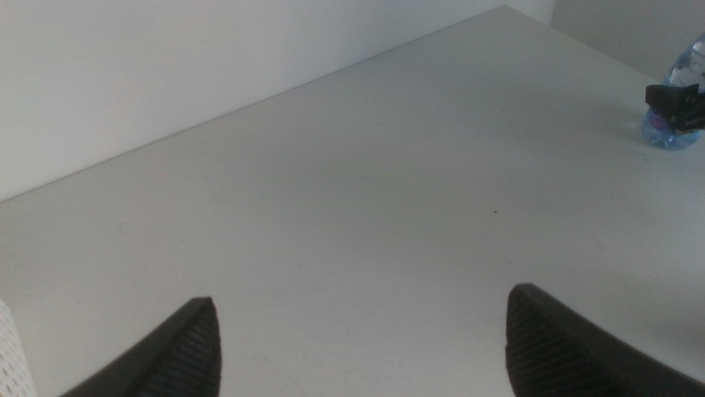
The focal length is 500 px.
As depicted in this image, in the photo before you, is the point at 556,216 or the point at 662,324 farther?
the point at 556,216

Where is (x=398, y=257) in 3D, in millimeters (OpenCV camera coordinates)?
(48, 62, 530)

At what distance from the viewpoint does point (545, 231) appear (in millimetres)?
553

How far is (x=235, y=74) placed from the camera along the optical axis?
66.4 cm

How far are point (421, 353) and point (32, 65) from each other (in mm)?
485

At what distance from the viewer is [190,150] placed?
664 mm

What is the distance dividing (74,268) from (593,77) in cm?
74.1

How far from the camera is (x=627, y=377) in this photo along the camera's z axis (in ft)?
0.25

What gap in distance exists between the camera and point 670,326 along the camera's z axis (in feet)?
1.52

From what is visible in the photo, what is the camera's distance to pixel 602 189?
0.60 meters

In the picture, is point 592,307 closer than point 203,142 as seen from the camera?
Yes

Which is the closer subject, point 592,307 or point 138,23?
point 592,307

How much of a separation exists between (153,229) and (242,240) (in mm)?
105

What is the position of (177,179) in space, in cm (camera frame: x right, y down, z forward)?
(-21.8, -2.4, 62.3)

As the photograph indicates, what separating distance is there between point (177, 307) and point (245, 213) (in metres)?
0.13

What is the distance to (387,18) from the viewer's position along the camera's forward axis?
0.75 m

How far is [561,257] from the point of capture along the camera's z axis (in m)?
0.53

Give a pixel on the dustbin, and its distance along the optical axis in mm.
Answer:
(6, 347), 430 mm
